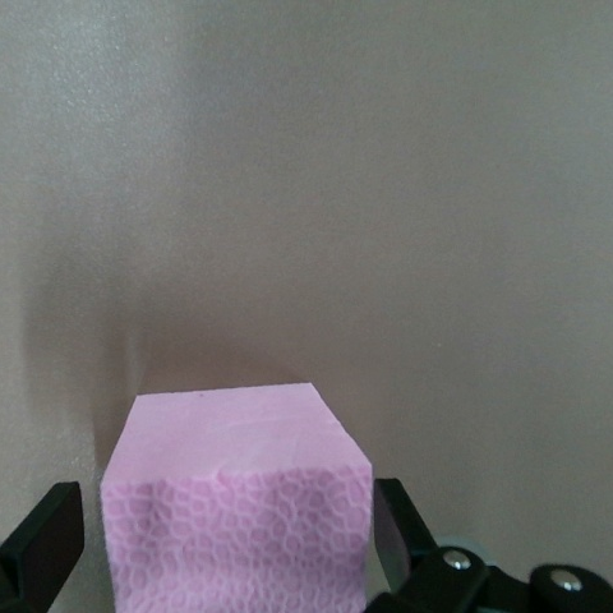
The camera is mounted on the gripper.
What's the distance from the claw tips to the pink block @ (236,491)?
Something like 2.4 in.
